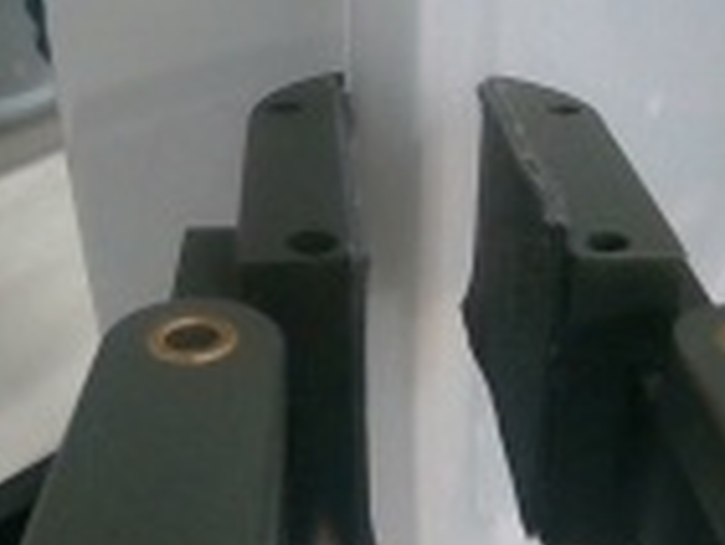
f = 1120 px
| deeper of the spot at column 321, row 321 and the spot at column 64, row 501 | The spot at column 321, row 321. |
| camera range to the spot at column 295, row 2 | 12.6cm. |
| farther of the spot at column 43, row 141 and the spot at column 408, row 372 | The spot at column 43, row 141. |
